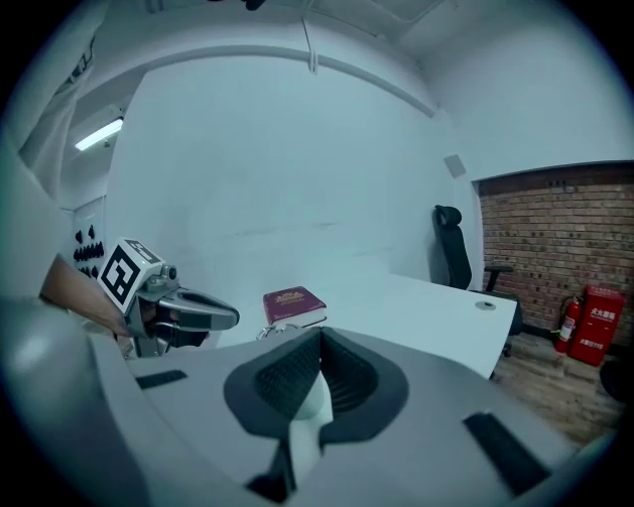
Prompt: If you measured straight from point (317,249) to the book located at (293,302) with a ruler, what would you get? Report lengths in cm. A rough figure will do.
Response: 28 cm.

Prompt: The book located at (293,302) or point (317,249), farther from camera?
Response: Point (317,249).

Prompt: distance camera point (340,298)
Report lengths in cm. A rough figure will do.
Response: 57 cm.

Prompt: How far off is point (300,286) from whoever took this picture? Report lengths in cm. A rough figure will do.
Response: 62 cm.

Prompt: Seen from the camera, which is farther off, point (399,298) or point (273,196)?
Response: Point (273,196).

